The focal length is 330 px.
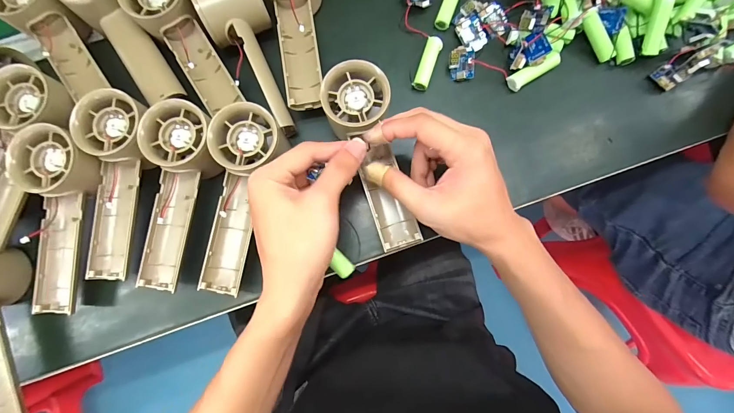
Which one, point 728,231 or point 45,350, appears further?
point 728,231

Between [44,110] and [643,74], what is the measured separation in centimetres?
54.5

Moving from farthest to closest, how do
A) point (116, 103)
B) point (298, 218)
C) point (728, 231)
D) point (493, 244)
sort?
point (728, 231) → point (116, 103) → point (493, 244) → point (298, 218)

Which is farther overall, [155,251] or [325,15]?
[325,15]

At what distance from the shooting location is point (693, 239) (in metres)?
0.456

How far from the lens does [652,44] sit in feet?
1.006

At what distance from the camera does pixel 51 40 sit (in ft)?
1.020

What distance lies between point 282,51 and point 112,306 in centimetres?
28.6

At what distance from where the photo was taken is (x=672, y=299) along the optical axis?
0.498 meters

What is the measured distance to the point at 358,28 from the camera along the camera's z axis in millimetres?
339

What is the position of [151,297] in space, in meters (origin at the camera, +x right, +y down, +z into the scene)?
(-0.198, 0.083, 0.305)

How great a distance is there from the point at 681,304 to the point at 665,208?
0.148m

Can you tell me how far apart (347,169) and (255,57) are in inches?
5.86

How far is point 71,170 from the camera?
268mm

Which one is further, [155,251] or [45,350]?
[45,350]

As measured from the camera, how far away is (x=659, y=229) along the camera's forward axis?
47.5cm

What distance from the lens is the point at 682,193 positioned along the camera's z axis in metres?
0.452

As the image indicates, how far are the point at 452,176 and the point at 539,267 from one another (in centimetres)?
11.2

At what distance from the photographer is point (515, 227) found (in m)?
0.262

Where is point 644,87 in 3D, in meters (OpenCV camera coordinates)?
(0.271, -0.116, 0.324)

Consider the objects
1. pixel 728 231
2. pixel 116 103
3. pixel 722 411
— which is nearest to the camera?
pixel 116 103

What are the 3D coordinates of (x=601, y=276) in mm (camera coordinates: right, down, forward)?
(482, 143, 683)

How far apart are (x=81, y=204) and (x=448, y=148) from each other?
12.40 inches
